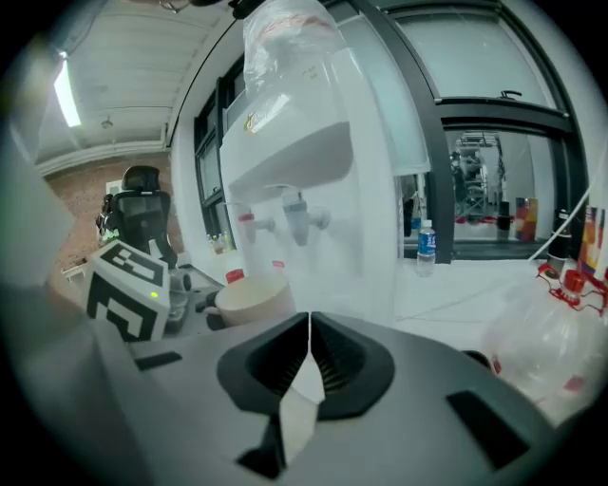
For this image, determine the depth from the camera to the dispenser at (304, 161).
Approx. 6.0 inches

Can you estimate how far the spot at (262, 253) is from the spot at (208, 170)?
Approx. 83.7 inches

